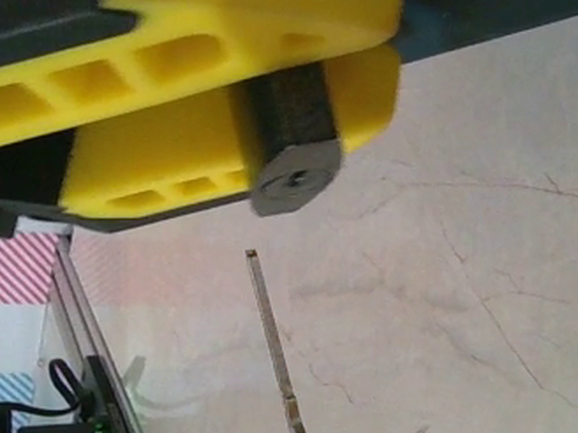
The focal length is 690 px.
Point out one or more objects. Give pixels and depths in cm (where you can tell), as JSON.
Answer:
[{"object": "key", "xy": [277, 359]}, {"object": "padlock", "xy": [293, 141], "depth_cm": 9.4}]

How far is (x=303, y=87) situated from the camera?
9.5cm

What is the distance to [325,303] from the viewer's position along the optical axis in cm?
27.3

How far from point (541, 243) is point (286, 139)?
112 millimetres

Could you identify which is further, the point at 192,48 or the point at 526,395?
the point at 526,395

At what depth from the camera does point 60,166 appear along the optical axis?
11.8cm

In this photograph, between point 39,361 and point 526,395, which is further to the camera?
point 39,361

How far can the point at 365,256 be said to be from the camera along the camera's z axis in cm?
25.1

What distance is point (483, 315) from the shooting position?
198mm

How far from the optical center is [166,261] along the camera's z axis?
440mm

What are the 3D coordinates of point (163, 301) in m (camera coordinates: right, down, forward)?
(-0.080, 0.054, 0.441)

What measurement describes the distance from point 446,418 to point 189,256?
227 millimetres

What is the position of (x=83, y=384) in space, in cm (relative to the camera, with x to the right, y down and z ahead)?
(-16.8, 13.8, 57.0)

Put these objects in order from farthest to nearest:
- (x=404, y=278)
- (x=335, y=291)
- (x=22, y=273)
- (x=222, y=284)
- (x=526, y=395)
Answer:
(x=22, y=273)
(x=222, y=284)
(x=335, y=291)
(x=404, y=278)
(x=526, y=395)

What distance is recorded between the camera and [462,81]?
213 mm

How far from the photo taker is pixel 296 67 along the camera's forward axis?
9.3 centimetres
